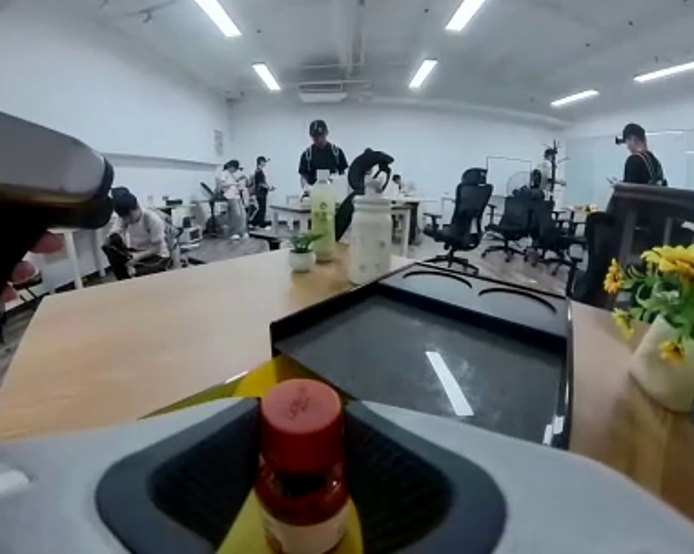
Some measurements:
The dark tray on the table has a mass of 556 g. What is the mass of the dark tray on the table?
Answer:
556 g
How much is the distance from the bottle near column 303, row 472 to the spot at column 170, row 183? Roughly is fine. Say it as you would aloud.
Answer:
sixteen feet
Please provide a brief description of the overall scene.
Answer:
A gripper is positioned near a wooden table that bears a dark tray, several containers and potted plants. Behind the table is a white-walled room with office chairs and desks. Several people are standing or sitting in the background.
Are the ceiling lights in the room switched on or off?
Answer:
They are switched on.
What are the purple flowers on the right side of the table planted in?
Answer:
The flowers are yellow, not purple; they are in a pale pot.
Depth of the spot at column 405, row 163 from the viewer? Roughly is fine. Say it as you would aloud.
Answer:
seventeen feet
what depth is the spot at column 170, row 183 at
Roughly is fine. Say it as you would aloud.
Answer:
twelve feet
